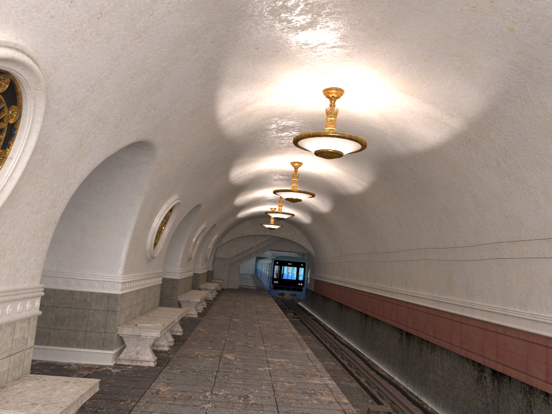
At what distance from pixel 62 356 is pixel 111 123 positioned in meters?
3.94

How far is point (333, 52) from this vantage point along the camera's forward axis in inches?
212

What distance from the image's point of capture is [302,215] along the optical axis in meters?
20.5

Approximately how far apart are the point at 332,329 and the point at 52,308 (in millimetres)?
15397

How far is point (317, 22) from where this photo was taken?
15.4 feet

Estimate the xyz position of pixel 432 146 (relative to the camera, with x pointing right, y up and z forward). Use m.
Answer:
(2.35, 0.90, 7.19)

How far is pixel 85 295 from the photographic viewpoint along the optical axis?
6.72m

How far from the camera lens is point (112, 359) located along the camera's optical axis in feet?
22.0

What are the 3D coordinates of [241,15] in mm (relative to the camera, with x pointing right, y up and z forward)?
(-302, 1665, 4153)

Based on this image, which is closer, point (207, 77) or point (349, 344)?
point (207, 77)

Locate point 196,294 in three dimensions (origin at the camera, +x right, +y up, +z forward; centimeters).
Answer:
(-233, -256, 1398)

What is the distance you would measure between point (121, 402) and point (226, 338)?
186 inches

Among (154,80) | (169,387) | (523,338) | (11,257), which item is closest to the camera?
(11,257)

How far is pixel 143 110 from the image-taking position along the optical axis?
4660mm

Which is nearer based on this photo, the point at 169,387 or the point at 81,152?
the point at 81,152

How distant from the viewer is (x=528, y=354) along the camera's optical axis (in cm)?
638

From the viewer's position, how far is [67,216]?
6.73 metres

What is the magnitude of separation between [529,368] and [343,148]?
12.5ft

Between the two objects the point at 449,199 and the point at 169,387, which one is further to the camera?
the point at 449,199

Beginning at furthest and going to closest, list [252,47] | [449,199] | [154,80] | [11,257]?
[449,199] > [252,47] > [154,80] > [11,257]

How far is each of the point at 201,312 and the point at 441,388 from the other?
7.11 m

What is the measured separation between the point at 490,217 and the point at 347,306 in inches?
451

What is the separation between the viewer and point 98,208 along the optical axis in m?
6.71
